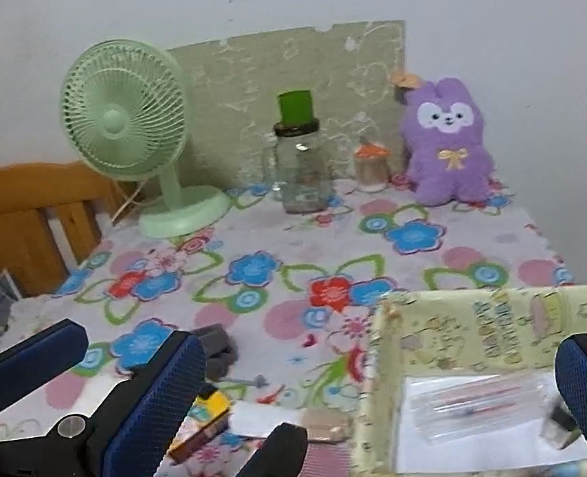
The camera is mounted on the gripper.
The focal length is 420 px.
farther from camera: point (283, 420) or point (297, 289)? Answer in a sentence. Checking point (283, 420) against point (297, 289), the farther from the camera turns out to be point (297, 289).
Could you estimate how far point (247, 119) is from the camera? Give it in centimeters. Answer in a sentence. The camera is separated from point (247, 119) by 77.1 cm.
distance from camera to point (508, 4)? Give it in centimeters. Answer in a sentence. From the look of it, point (508, 4) is 58.8 cm from the camera.
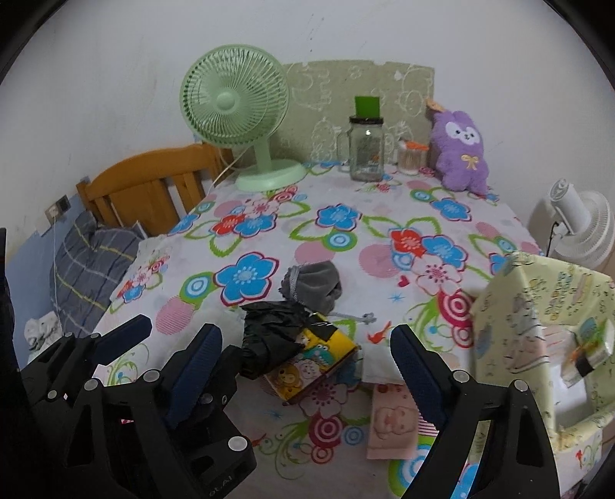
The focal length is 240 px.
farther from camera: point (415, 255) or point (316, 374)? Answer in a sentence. Checking point (415, 255) against point (316, 374), the farther from the camera turns out to be point (415, 255).
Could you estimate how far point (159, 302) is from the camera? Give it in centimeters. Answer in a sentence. The camera is separated from point (159, 302) by 27.7 cm.
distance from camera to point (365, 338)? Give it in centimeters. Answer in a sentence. From the look of it, point (365, 338) is 21.5 cm from the camera.
